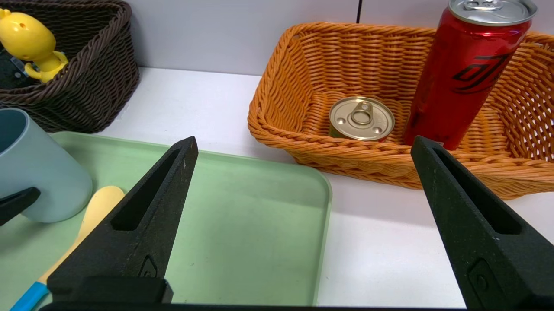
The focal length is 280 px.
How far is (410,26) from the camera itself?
32.0cm

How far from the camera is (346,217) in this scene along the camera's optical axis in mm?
275

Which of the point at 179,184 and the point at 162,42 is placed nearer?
the point at 179,184

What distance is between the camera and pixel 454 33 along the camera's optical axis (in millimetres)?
202

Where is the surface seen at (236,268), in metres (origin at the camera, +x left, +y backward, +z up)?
(0.038, -0.250, -0.098)

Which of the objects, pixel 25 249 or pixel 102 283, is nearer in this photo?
pixel 102 283

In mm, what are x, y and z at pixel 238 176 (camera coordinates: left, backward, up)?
(45, -311, -19)

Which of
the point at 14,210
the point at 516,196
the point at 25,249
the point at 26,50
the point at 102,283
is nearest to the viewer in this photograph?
the point at 102,283

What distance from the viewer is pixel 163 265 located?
0.291 feet

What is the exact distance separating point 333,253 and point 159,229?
0.200m

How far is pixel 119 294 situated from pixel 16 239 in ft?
1.084

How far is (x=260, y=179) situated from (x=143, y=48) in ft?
1.013

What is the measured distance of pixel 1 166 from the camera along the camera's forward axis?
0.721ft

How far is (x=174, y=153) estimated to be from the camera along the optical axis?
4.31 inches

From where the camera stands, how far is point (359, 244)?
0.846 ft

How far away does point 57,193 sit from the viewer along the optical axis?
0.268 meters

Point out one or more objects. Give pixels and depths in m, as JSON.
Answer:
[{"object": "tin", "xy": [361, 119], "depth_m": 0.290}]

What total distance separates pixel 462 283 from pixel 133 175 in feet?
1.086
